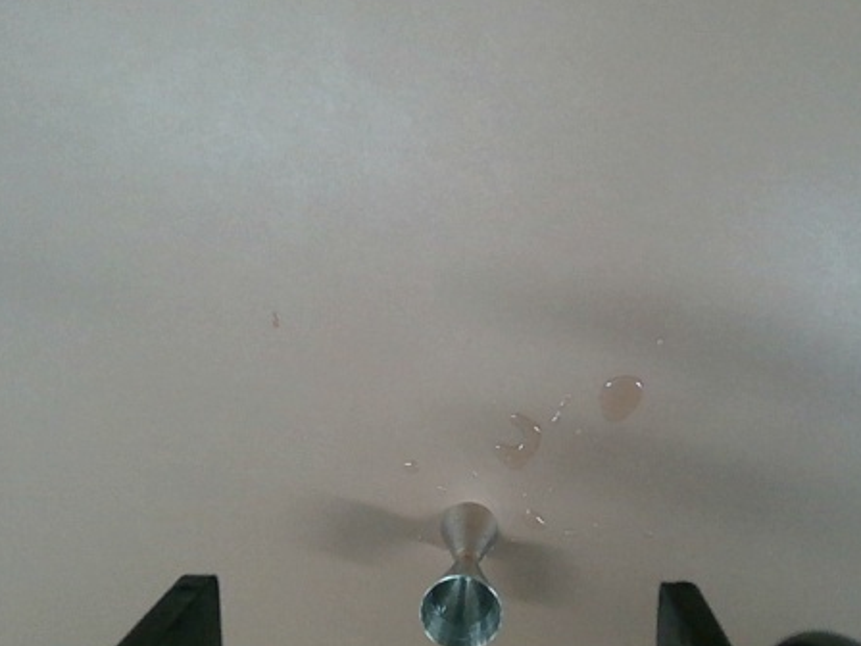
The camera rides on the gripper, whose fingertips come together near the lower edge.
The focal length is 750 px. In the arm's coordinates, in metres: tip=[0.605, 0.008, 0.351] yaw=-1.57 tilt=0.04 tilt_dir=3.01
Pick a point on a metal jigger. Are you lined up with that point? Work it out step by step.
Metal jigger: at (462, 606)
Going straight down, the gripper lands at: (474, 361)
Error right in the image ≈ -0.008 m
Error up in the image ≈ -0.131 m
Image right, in the arm's axes = (cos(yaw), sin(yaw)) = (cos(-1.57), sin(-1.57)) = (0.001, -1.000)
Image up, in the arm's axes = (-sin(yaw), cos(yaw)) = (1.000, 0.001)
Move = error right · image right + error up · image up = -0.008 · (0.001, -1.000) + (-0.131) · (1.000, 0.001) = (-0.131, 0.008) m
New position = tip + move = (0.605, 0.008) + (-0.131, 0.008) = (0.474, 0.016) m
Distance to move = √((-0.131)² + 0.008²) = 0.131 m
Lined up (within 0.02 m)? 0.131 ≥ 0.02, so no
